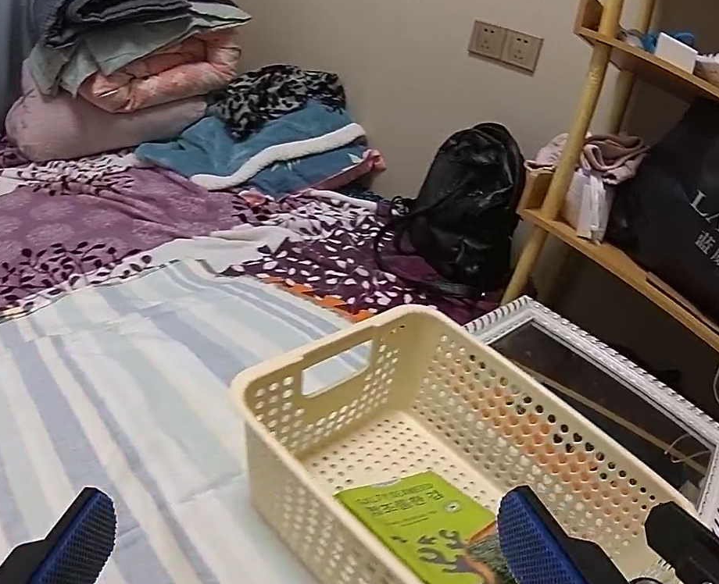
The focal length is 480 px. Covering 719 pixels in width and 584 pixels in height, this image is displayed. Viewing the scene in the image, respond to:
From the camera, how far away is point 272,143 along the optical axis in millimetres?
1151

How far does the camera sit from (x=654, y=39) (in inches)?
23.40

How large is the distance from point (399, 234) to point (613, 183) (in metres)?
0.45

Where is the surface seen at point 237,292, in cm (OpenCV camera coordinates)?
(-15.7, -0.1, 61.1)

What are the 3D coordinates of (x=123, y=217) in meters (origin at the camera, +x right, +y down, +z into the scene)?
(-0.465, -0.162, 0.878)

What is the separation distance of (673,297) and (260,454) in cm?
62.8

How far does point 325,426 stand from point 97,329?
0.981 ft

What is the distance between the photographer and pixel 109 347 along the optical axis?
448 mm

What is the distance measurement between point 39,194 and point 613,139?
1.14 metres

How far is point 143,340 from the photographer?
0.47m

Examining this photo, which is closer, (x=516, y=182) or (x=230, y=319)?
(x=230, y=319)

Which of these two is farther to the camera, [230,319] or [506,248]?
[506,248]

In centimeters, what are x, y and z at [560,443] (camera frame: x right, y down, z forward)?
(15.0, 10.5, 31.8)

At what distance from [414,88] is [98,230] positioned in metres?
0.81

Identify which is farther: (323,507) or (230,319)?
(230,319)

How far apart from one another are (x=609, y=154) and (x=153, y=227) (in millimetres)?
806

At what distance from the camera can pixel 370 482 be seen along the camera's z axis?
1.148 feet

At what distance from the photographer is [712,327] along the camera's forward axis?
1.837 feet

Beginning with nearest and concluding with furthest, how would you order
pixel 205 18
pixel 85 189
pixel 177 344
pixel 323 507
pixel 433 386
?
1. pixel 323 507
2. pixel 433 386
3. pixel 177 344
4. pixel 85 189
5. pixel 205 18

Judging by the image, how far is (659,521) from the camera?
12.8 centimetres

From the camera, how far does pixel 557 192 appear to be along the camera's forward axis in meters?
0.69

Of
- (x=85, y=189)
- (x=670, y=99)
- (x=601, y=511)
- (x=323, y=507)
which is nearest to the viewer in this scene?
(x=323, y=507)

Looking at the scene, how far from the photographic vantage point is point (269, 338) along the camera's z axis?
0.50 metres
